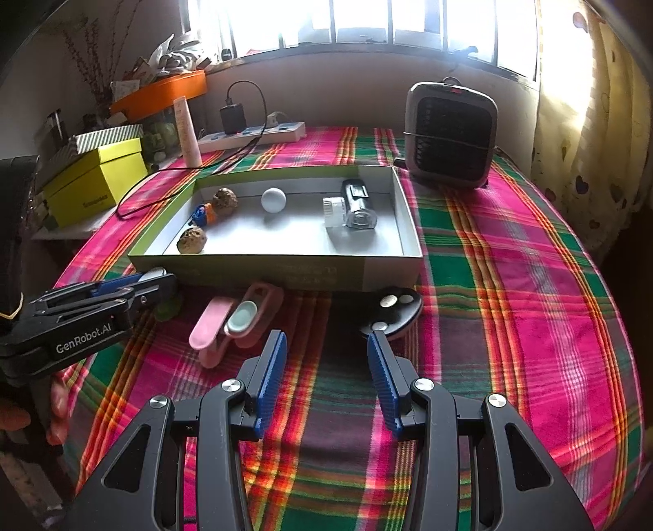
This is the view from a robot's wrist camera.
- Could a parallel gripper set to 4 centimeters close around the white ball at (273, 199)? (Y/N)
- Y
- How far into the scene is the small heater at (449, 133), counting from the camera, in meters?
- 0.236 meters
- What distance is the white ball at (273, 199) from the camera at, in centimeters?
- 24.3 centimeters
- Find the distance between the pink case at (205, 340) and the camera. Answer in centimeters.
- 13.2 centimeters
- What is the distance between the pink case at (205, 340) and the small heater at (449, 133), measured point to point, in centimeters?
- 31.7 centimeters
